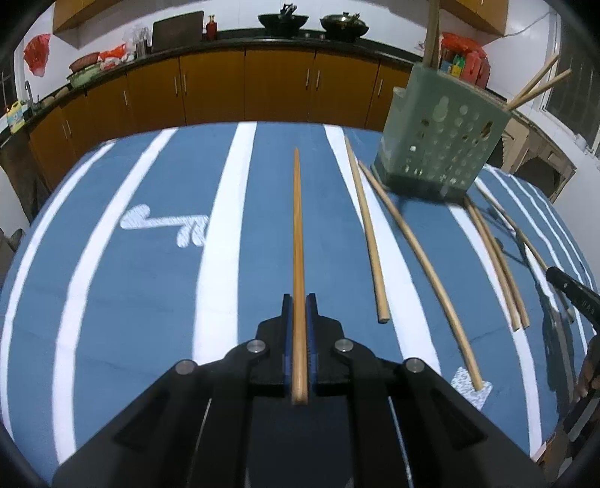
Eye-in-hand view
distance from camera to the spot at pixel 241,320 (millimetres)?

137

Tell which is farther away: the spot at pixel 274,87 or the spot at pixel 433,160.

spot at pixel 274,87

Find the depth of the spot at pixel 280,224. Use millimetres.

192

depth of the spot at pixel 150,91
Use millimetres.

937

